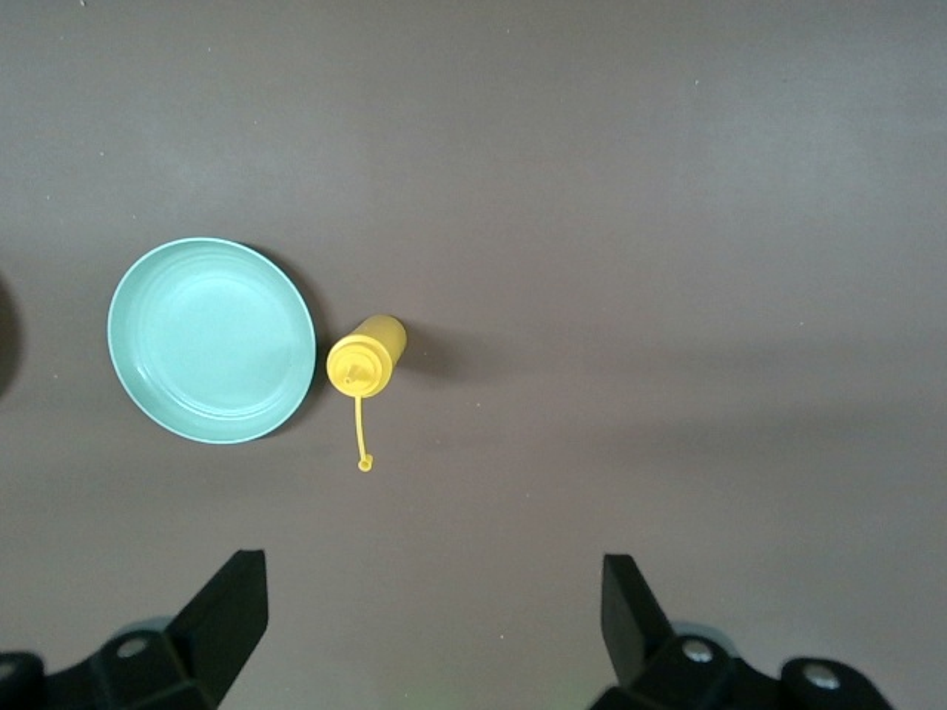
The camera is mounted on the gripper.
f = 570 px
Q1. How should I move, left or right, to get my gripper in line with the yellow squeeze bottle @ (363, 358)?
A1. Pretty sure it's left.

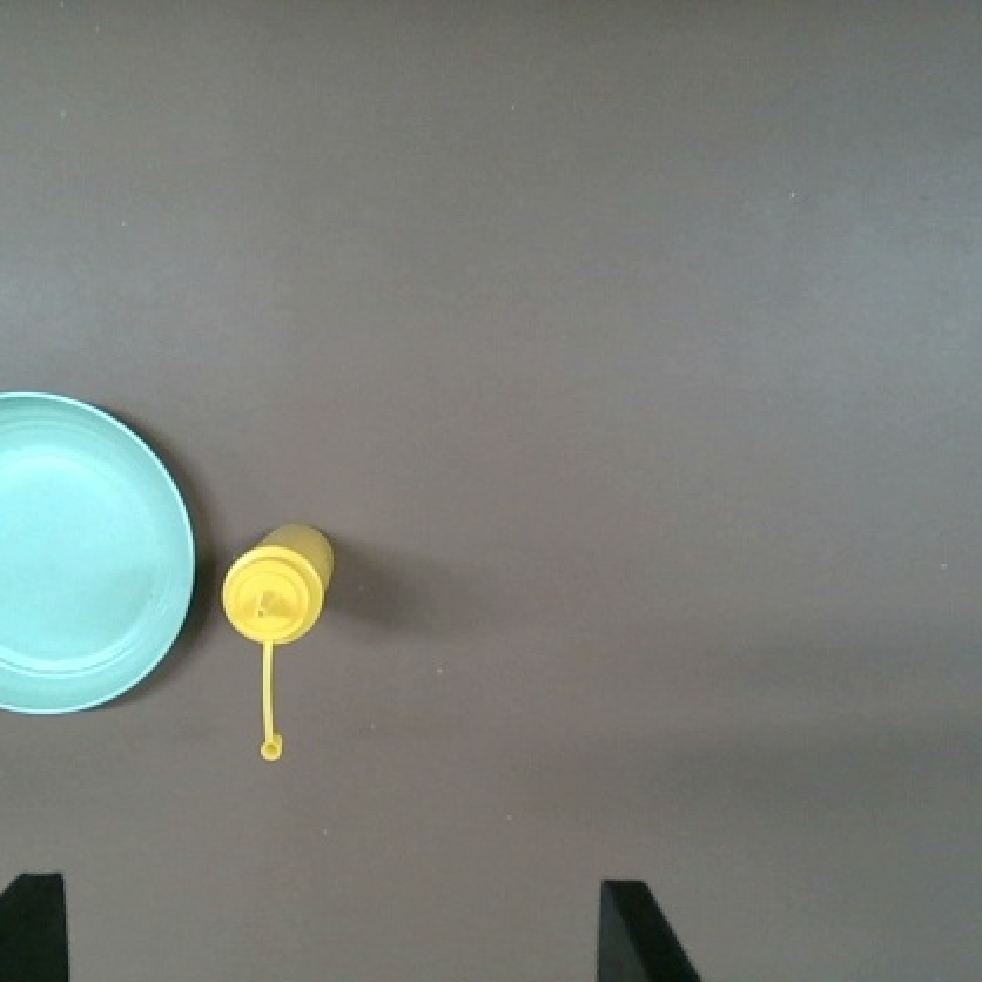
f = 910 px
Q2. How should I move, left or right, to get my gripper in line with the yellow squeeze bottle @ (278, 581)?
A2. Pretty sure it's left.

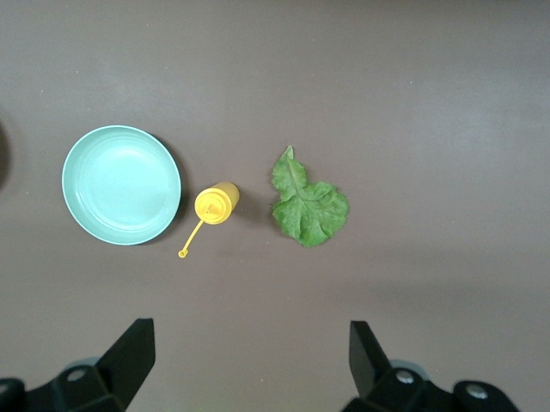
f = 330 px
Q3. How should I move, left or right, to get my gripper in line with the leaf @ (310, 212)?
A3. Pretty sure it's right.

